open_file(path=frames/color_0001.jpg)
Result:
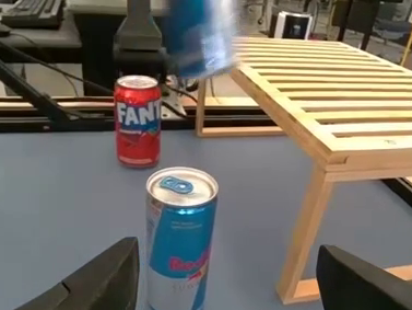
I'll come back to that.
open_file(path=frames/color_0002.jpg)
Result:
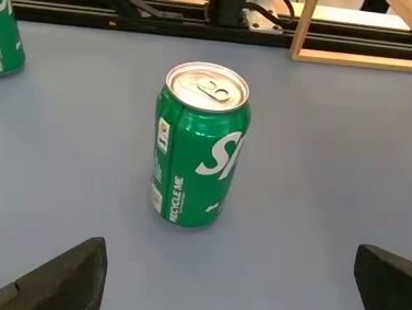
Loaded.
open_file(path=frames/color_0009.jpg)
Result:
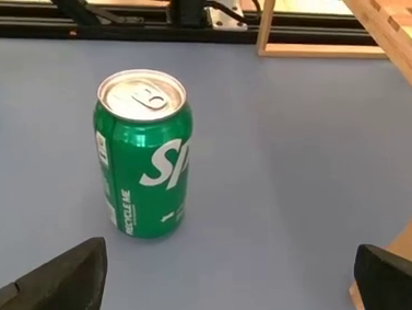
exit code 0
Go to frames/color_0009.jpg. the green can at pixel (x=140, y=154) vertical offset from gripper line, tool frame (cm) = up by 0.5
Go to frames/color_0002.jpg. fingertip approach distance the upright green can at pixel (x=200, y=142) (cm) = 12.9
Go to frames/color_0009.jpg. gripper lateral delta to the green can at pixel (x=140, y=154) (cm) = left by 4.8
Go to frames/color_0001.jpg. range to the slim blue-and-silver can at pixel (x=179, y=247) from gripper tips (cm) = 15.1
